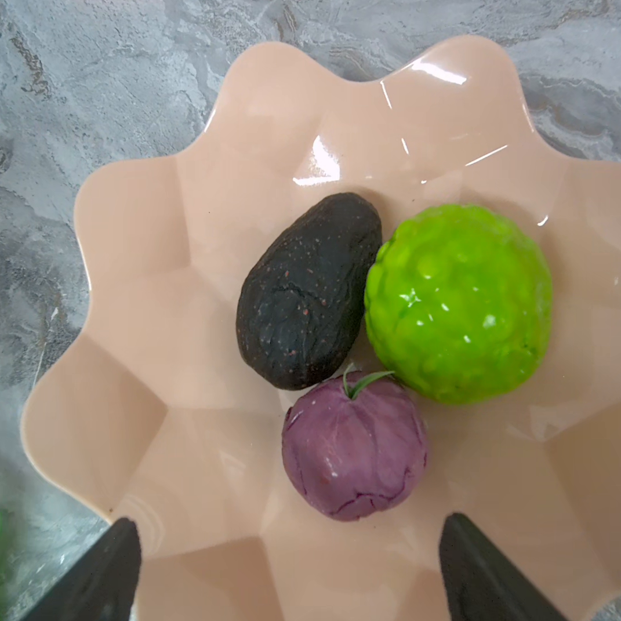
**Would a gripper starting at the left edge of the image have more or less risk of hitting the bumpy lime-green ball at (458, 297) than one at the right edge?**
Less.

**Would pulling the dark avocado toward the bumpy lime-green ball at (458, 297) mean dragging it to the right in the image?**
Yes.

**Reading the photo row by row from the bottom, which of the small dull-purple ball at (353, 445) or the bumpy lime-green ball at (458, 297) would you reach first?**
The small dull-purple ball.

